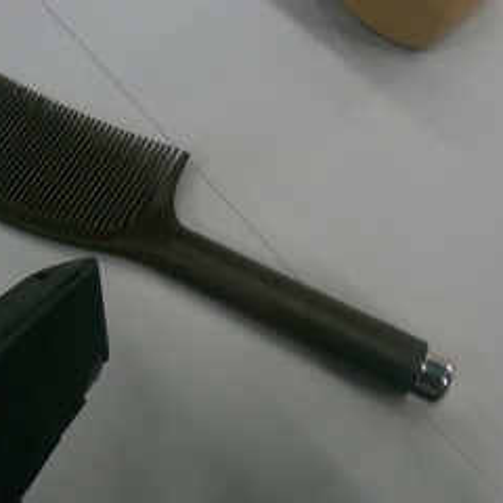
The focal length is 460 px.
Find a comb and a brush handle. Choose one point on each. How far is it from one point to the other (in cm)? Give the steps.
Comb: at (63, 175), depth ≈ 16.9 cm
Brush handle: at (384, 355), depth ≈ 13.7 cm
Gap across the image ≈ 12.7 cm
Depth gap = 16.9 - 13.7 = 3.2 cm
Distance = √(gap across the image² + depth gap²) = √(12.7² + 3.2²) = 13.1 cm
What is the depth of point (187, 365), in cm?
15.7
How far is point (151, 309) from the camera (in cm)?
16.2
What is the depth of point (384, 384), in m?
0.139
